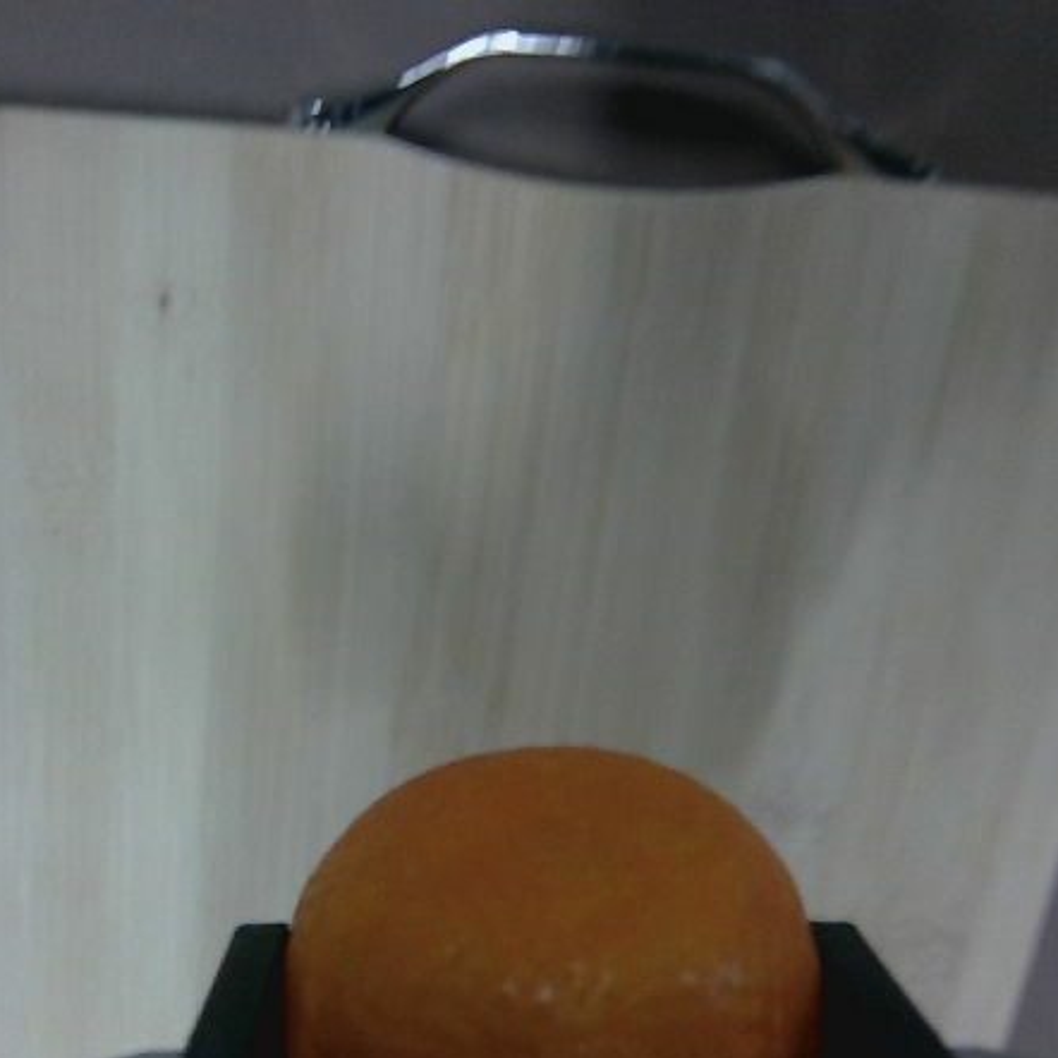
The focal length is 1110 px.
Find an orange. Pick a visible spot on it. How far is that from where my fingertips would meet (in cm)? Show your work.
Where the fingertips would meet: pixel (537, 977), depth: about 16.0 cm
Orange: pixel (554, 946), depth: about 12.0 cm
Forward = object depth - fingertip depth = 12.0 - 16.0 = -4.0 cm
Right of the fingertips: about -0.1 cm
Down from the fingertips: about -1.8 cm
Distance = sqrt(forward^2 + right^2 + down^2) = sqrt((-4.0)^2 + (-0.1)^2 + (-1.8)^2) = 4.4 cm
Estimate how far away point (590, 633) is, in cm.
22.7
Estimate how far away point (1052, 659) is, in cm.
23.2
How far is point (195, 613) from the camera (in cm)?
22.3
